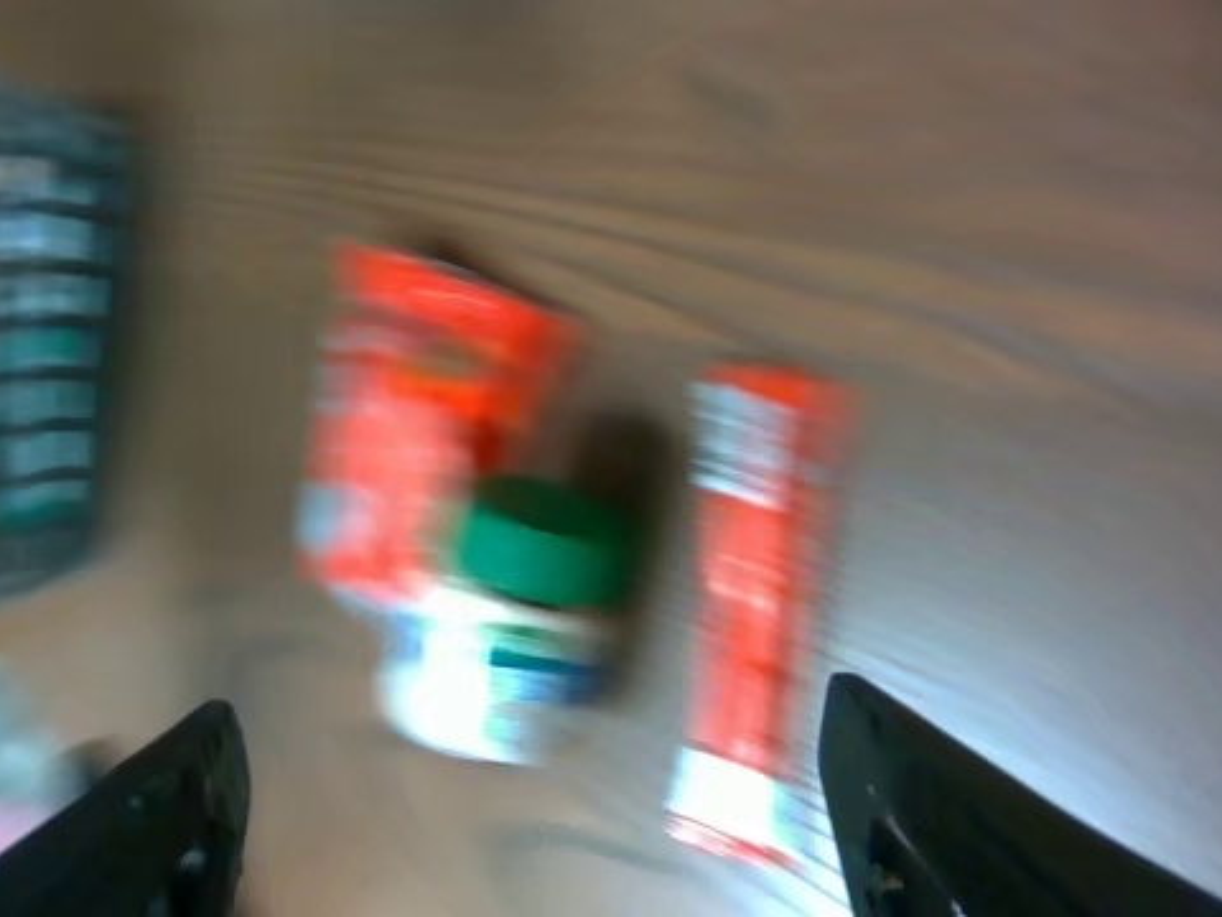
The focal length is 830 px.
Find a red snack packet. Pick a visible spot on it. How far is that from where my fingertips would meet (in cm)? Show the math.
Where the fingertips would meet: at (510, 758), depth ≈ 9.5 cm
Red snack packet: at (770, 408), depth ≈ 26.0 cm
Forward = object depth - fingertip depth = 26.0 - 9.5 = 16.5 cm
Right of the fingertips ≈ 8.1 cm
Down from the fingertips ≈ -4.9 cm
Total distance = √(forward² + right² + down²) = √(16.5² + 8.1² + (-4.9)²) = 19.0 cm
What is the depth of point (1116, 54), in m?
0.20
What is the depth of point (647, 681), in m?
0.30
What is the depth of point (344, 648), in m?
0.43
